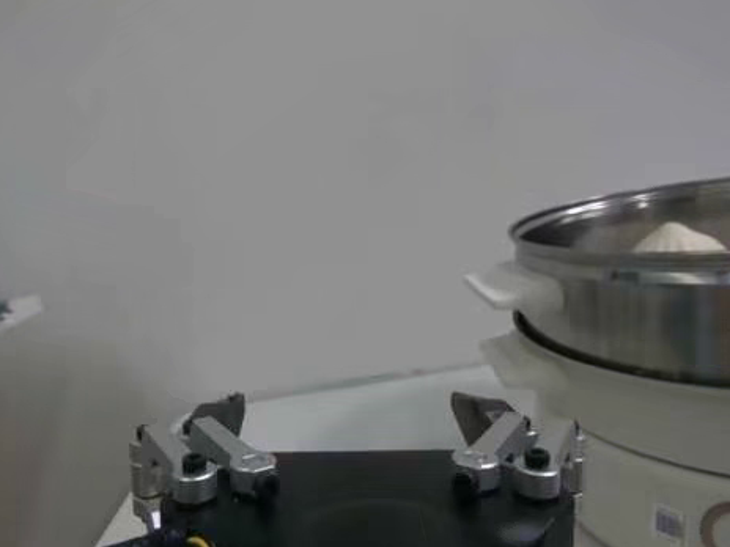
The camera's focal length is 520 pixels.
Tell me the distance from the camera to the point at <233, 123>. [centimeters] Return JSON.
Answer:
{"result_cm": 65.0}
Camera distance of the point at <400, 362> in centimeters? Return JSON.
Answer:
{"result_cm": 72.2}
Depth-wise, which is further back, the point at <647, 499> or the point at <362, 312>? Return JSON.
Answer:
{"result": "point at <362, 312>"}
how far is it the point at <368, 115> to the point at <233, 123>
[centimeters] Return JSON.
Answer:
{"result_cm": 17.2}
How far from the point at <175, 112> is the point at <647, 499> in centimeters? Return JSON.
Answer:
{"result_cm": 62.6}
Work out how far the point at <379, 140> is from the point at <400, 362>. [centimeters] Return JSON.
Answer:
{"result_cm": 29.9}
